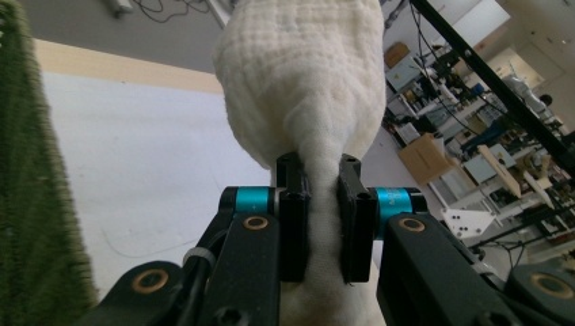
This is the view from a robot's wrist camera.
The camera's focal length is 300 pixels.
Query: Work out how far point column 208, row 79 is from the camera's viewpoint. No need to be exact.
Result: 51 centimetres
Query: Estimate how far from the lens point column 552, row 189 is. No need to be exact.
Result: 415 centimetres
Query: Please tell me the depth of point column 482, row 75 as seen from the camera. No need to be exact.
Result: 96 centimetres
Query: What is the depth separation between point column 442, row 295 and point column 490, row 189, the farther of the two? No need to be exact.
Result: 327 centimetres
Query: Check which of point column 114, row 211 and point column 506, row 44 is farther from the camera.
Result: point column 506, row 44
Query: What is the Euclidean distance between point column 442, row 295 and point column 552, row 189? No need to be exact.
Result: 556 centimetres
